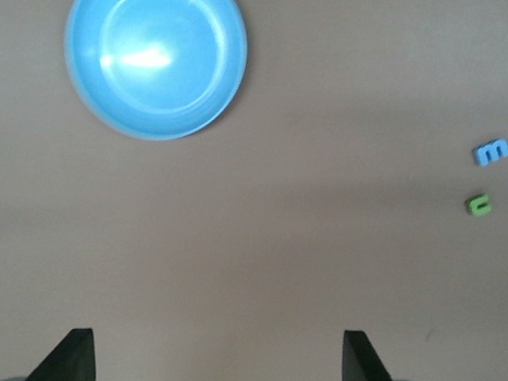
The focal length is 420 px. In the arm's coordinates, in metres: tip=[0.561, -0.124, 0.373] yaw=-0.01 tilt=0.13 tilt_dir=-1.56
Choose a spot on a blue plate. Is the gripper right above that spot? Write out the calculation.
Blue plate: at (156, 34)
Spot straight below the gripper: (235, 177)
Gap right in the picture ≈ -0.087 m
Gap up in the picture ≈ 0.172 m
Picture right, in the arm's axes = (cos(yaw), sin(yaw)) = (cos(-0.01), sin(-0.01)) = (1.000, -0.010)
Picture up, in the arm's axes = (-sin(yaw), cos(yaw)) = (0.010, 1.000)
Move = gap right × picture right + gap up × picture up = -0.087 × (1.000, -0.010) + 0.172 × (0.010, 1.000) = (-0.085, 0.173) m
Target = tip + move = (0.561, -0.124) + (-0.085, 0.173) = (0.476, 0.049) m
Distance to move = √((-0.085)² + 0.173²) = 0.193 m
Lined up (within 0.02 m)? 0.193 ≥ 0.02, so no
